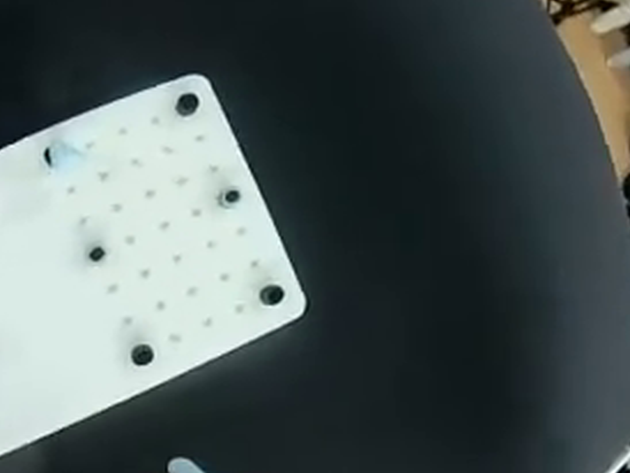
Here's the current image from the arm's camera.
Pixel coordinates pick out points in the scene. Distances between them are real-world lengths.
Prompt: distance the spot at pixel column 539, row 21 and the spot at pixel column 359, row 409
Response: 41.5 cm

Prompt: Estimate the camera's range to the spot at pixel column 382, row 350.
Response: 31.3 cm

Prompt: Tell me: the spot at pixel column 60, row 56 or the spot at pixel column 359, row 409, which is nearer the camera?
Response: the spot at pixel column 60, row 56

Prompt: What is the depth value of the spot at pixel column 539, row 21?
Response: 43.0 cm

